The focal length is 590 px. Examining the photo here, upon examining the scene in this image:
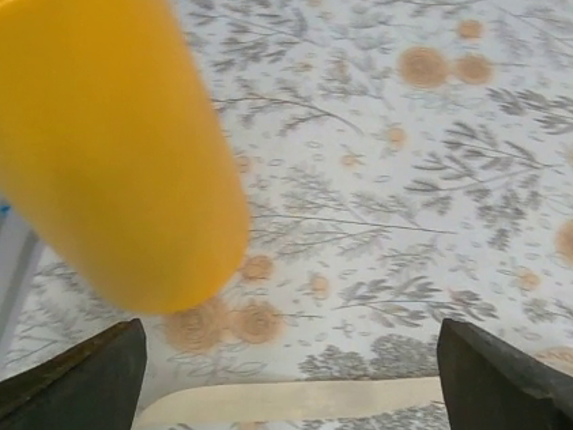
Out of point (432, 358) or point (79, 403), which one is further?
point (432, 358)

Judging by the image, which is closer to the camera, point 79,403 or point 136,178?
point 79,403

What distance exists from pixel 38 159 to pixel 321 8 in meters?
0.343

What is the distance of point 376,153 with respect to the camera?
44.2 centimetres

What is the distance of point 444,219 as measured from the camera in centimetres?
42.1

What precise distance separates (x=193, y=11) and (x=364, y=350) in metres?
0.307

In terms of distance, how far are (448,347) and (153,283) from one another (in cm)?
22.2

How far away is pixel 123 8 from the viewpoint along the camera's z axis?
0.184 m

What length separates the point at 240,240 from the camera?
0.384 metres

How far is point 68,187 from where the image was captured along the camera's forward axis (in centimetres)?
22.7

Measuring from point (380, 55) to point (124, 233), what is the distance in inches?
11.40

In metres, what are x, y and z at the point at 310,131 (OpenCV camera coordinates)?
(0.019, -0.063, 0.450)

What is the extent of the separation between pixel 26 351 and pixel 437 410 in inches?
10.84

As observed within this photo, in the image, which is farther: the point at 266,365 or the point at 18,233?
the point at 18,233

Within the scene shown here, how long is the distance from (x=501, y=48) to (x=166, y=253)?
33.2cm

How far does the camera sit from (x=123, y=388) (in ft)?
0.427

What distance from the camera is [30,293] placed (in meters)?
0.404

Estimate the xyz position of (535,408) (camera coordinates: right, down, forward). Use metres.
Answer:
(0.038, 0.030, 0.086)

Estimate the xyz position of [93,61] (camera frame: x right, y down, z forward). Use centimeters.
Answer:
(-5.9, -4.7, 18.4)

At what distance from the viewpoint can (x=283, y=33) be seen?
486mm

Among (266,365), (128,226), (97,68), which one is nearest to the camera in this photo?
(97,68)

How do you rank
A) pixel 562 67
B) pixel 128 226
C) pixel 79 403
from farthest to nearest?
pixel 562 67
pixel 128 226
pixel 79 403

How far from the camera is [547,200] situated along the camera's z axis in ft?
1.396
